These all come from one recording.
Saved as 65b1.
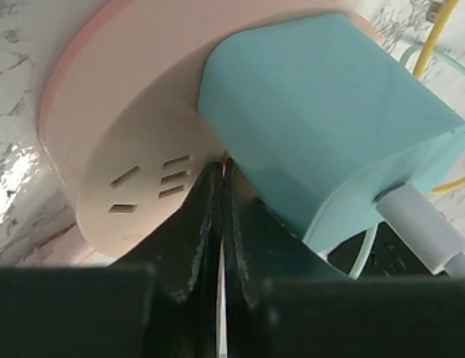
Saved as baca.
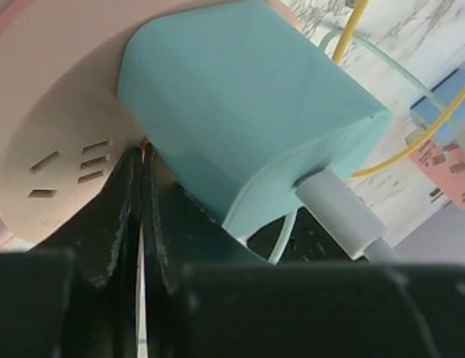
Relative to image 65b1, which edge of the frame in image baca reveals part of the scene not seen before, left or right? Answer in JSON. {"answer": "right"}
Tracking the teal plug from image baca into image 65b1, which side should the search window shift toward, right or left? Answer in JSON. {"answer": "right"}
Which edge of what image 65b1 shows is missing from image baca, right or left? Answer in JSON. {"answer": "left"}
